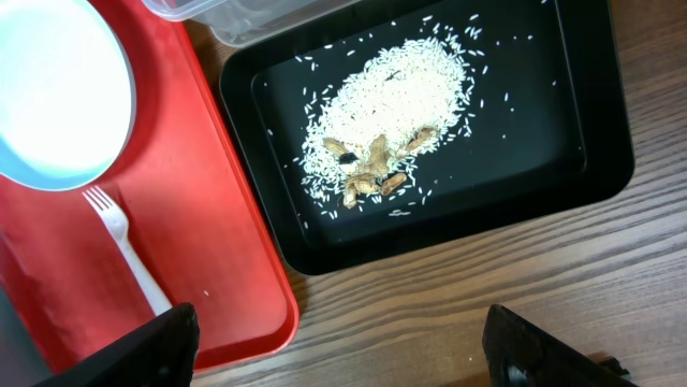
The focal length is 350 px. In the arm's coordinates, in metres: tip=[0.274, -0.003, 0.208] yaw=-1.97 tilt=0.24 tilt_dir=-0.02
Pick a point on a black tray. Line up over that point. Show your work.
Black tray: pixel (546, 129)
Where the gripper would land: (363, 183)
Gap right in the image ≈ 0.146 m
Gap up in the image ≈ 0.047 m
Image right, in the arm's axes = (cos(yaw), sin(yaw)) = (cos(-1.97), sin(-1.97)) = (-0.389, -0.921)
Image up, in the arm's axes = (-sin(yaw), cos(yaw)) = (0.921, -0.389)
Move = gap right × image right + gap up × image up = 0.146 × (-0.389, -0.921) + 0.047 × (0.921, -0.389) = (-0.014, -0.153) m
New position = tip + move = (0.274, -0.003) + (-0.014, -0.153) = (0.260, -0.156) m
Distance to move = √((-0.014)² + (-0.153)²) = 0.154 m
Lined up to begin with (within 0.02 m)? 0.154 ≥ 0.02, so no
